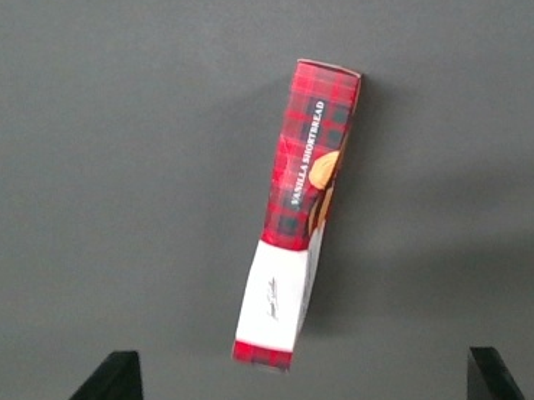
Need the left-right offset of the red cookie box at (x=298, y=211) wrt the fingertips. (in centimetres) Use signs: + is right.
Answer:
-1.4
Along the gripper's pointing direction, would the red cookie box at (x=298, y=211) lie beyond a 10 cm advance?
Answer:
yes
